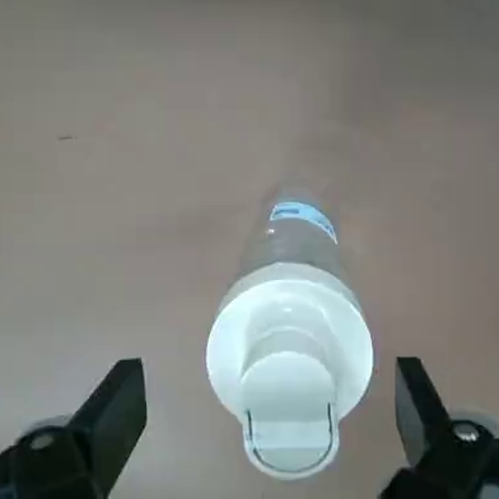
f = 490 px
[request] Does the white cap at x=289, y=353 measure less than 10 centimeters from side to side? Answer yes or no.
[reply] yes
